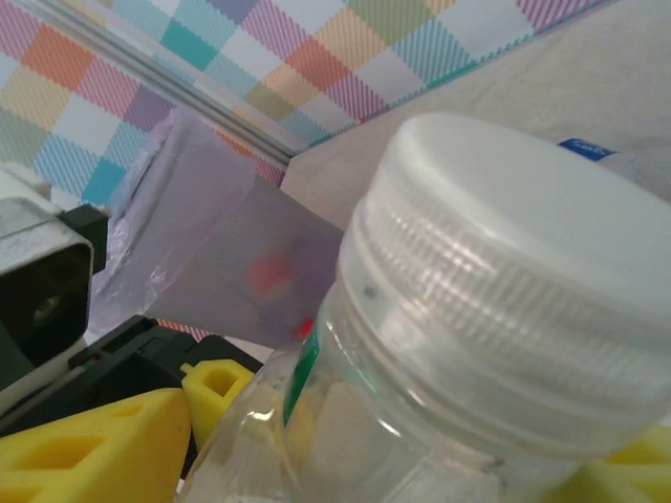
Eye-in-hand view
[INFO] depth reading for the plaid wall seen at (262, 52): 27.4 inches.
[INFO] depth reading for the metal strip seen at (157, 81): 32.1 inches.
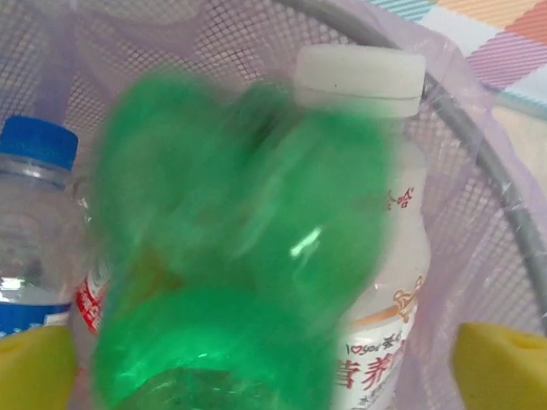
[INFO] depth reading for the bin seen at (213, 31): 5.9 inches.
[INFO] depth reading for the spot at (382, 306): 5.3 inches.
